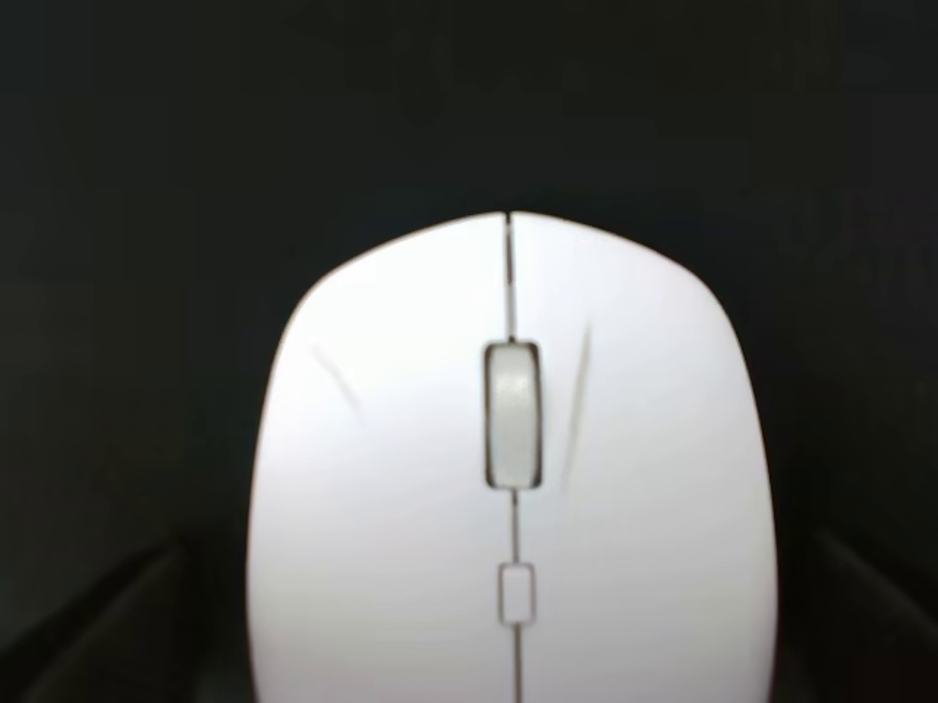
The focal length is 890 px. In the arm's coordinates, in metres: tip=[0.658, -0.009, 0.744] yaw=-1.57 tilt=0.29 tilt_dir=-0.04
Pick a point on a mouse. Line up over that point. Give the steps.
Mouse: pixel (513, 485)
Going straight down, the gripper lands at: (490, 574)
Gap right in the image ≈ 0.002 m
Gap up in the image ≈ 0.017 m
Image right, in the arm's axes = (cos(yaw), sin(yaw)) = (cos(-1.57), sin(-1.57)) = (0.001, -1.000)
Image up, in the arm's axes = (-sin(yaw), cos(yaw)) = (1.000, 0.001)
Move = gap right × image right + gap up × image up = 0.002 × (0.001, -1.000) + 0.017 × (1.000, 0.001) = (0.017, -0.002) m
New position = tip + move = (0.658, -0.009) + (0.017, -0.002) = (0.675, -0.011) m
Distance to move = √(0.017² + (-0.002)²) = 0.017 m
Lined up before moving (within 0.02 m)? 0.017 < 0.02, so yes
